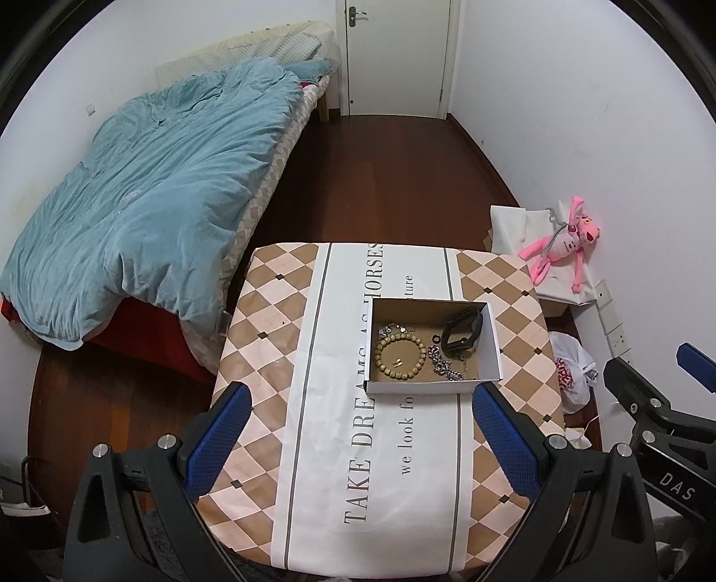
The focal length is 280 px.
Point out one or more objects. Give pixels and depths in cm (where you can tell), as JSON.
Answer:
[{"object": "metal chain", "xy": [443, 364]}, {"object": "open box", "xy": [431, 384], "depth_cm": 32.5}, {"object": "dark band", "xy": [463, 330]}, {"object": "bead bracelet", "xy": [399, 356]}]

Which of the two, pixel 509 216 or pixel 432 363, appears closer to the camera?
pixel 432 363

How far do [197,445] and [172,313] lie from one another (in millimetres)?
490

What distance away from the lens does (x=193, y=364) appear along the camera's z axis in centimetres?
54.9

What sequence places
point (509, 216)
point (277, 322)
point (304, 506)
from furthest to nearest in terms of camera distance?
point (509, 216) > point (277, 322) > point (304, 506)

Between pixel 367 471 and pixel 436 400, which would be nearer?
pixel 367 471

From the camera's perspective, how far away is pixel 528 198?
1.099 m

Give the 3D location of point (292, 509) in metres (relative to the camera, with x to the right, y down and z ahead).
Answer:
(-0.091, 0.280, 0.291)

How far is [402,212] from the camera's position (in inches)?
50.06

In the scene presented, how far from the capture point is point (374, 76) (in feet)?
5.478

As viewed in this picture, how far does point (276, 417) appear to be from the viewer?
36.3 centimetres

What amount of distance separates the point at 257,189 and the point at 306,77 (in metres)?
1.260

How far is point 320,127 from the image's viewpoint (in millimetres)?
1867

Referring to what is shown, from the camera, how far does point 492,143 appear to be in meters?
1.359

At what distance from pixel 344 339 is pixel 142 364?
96.6cm

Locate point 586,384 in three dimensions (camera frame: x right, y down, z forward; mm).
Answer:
(733, 259, 636)

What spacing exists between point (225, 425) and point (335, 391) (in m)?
0.314

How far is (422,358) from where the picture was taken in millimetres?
403
